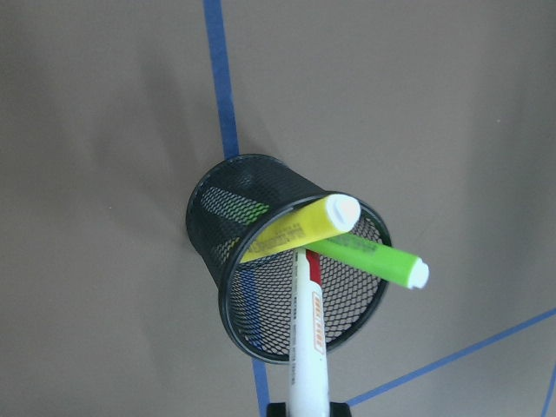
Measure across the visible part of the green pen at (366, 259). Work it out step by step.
Actual size ≈ 1.4 cm
Endpoints: (363, 270), (373, 241)
Size in the image = √((373 - 363)² + (270 - 241)²) = 31 px
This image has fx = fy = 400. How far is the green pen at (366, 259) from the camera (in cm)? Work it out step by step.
Depth = focal length · actual size / size in the image = 400 · 1.4 / 31 = 18.1 cm
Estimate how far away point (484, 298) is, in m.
0.41
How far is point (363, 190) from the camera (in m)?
0.30
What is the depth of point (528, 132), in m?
0.35
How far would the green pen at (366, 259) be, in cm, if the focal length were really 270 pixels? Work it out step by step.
Depth = focal length · actual size / size in the image = 270 · 1.4 / 31 = 12.2 cm
